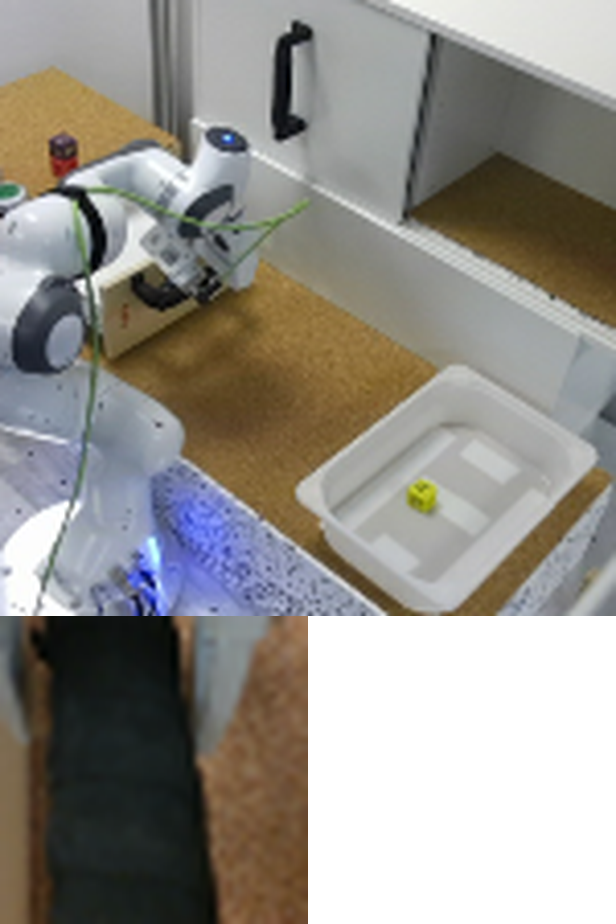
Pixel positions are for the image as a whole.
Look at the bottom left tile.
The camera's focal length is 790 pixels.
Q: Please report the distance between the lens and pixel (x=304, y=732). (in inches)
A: 13.0 in
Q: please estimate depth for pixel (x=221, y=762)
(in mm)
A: 333 mm
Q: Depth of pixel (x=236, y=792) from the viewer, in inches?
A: 12.8 in
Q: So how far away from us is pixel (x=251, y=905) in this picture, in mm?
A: 302 mm
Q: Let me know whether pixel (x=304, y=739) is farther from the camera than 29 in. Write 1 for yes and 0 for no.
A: 0
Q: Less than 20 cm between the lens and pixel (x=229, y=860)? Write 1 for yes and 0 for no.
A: 0
